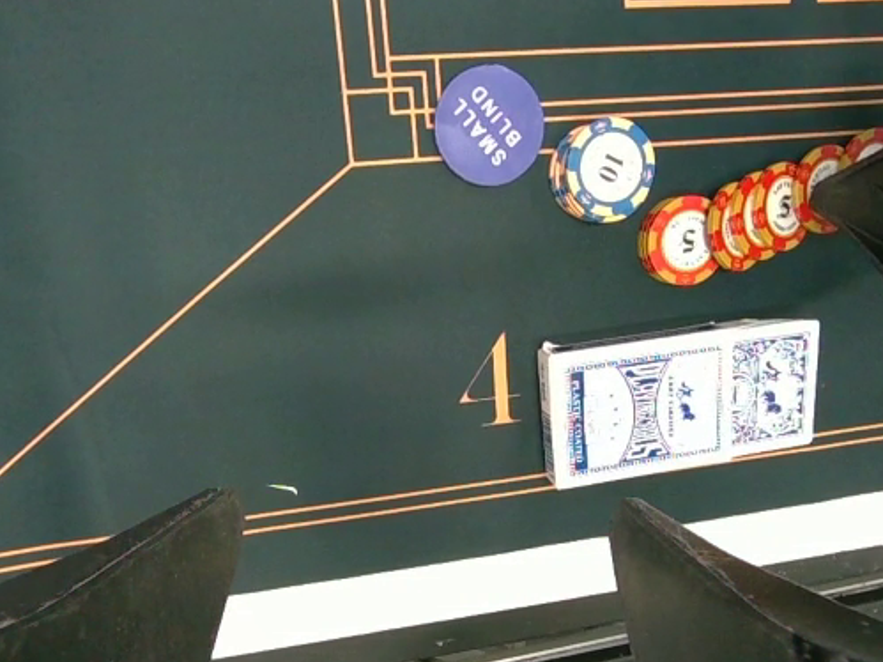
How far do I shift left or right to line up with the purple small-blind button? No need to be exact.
2 centimeters to the right
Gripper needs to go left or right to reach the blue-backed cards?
right
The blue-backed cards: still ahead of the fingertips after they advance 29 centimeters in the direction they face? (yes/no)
no
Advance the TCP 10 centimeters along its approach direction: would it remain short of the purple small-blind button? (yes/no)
yes
